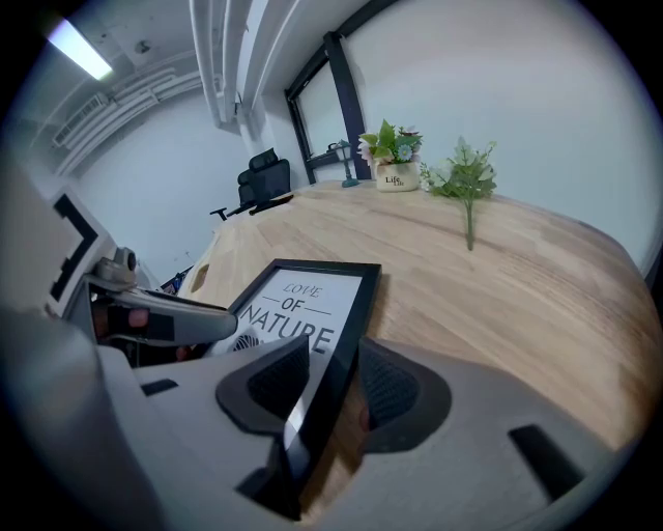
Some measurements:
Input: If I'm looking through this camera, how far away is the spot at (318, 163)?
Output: 150.0 centimetres.
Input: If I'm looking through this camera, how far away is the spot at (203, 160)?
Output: 170.5 centimetres.
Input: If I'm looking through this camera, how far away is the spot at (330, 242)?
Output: 24.9 centimetres.
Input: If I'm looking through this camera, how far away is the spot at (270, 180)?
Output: 147.1 centimetres.
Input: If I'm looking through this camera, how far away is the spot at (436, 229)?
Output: 20.7 centimetres.
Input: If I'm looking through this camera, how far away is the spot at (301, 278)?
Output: 17.8 centimetres.
